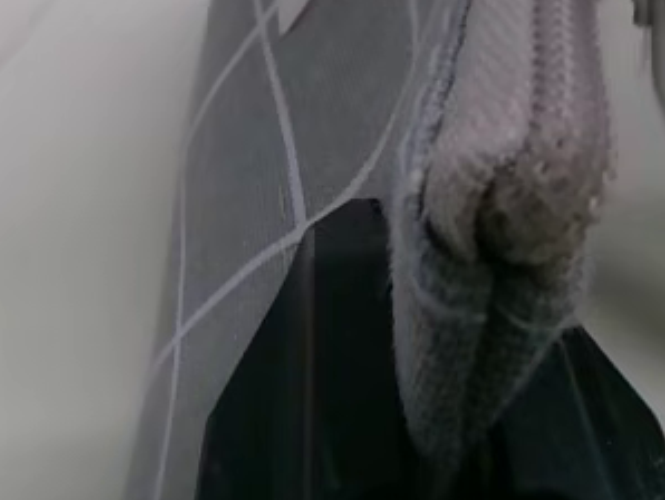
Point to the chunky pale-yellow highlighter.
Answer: can't see any chunky pale-yellow highlighter
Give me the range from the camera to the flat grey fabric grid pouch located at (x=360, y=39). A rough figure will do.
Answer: approx. 11cm
